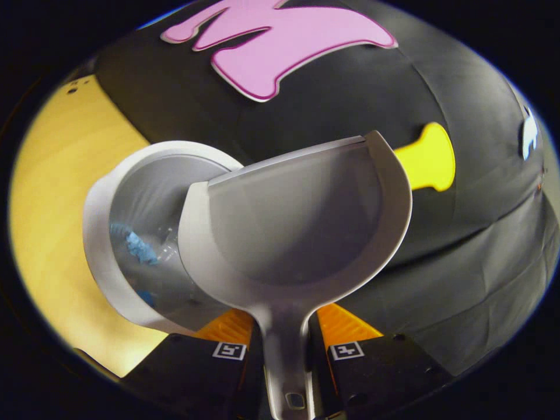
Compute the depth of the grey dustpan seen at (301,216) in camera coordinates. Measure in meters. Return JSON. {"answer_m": 0.186}
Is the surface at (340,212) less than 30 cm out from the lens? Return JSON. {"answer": true}
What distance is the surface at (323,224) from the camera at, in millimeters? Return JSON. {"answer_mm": 178}
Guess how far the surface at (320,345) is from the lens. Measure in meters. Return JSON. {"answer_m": 0.076}
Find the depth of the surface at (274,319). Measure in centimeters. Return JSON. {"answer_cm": 11.3}
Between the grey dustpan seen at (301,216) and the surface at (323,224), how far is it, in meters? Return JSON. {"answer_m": 0.024}
